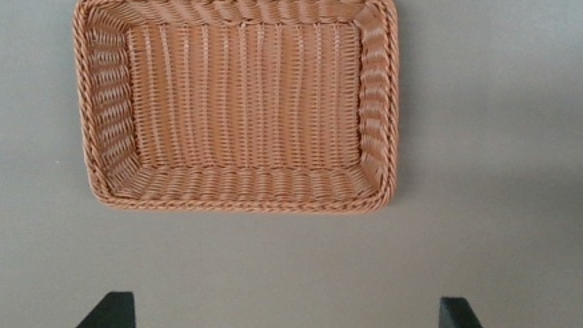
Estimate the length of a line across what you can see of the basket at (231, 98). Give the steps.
Actual size ≈ 34.4 cm
Edges: (80, 99), (396, 99)
Size in pixels = 396 - 80 = 316 px
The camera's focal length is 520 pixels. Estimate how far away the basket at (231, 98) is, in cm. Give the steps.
Distance from the camera = focal length · actual size / size in pixels = 520 · 34.4 / 316 = 56.6 cm
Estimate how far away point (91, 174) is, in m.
0.579
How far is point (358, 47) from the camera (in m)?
0.600
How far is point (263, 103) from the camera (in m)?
0.616
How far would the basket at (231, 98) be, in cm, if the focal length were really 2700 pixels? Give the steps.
Distance from the camera = focal length · actual size / size in pixels = 2700 · 34.4 / 316 = 293.9 cm
